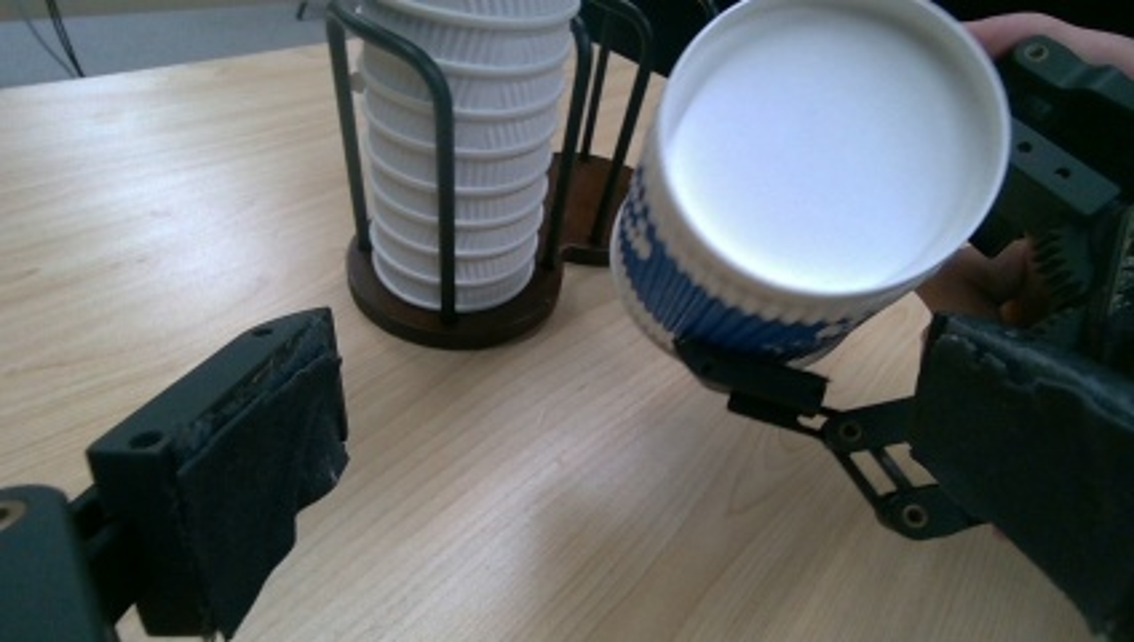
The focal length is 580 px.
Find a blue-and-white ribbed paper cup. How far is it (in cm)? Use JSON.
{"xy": [825, 161], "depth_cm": 11.2}
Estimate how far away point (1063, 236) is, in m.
0.135
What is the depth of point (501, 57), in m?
0.190
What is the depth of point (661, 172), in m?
0.116
